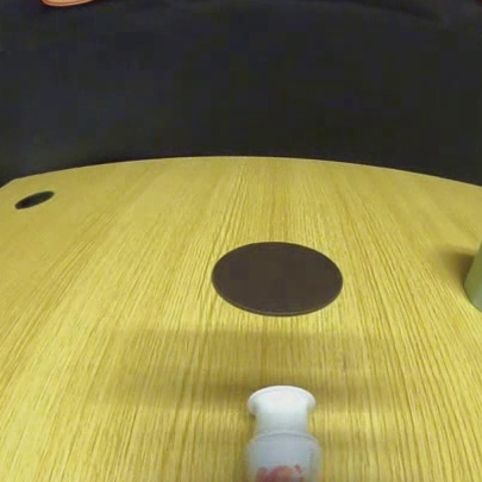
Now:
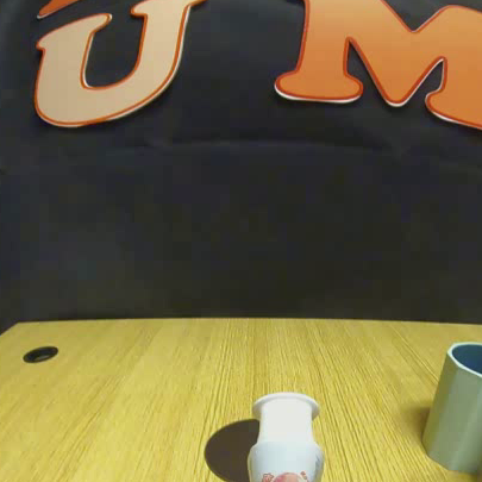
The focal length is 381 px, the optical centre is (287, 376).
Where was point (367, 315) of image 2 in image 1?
[399, 167]
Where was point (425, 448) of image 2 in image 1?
[468, 295]
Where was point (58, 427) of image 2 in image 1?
[45, 264]
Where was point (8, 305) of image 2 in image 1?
[2, 164]
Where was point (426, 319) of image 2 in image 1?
[460, 178]
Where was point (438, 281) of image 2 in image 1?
[480, 144]
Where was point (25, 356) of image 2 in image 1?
[17, 204]
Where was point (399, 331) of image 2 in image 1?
[433, 187]
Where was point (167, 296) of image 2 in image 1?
[177, 135]
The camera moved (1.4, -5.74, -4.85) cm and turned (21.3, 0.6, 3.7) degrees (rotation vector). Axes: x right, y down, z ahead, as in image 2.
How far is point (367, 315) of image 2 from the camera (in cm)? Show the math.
In image 1: (399, 167)
Lens distortion: too large to triangulate
Depth ≈ 66.9 cm
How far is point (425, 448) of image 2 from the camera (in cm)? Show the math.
In image 1: (468, 295)
Lens distortion: too large to triangulate
Depth ≈ 36.8 cm
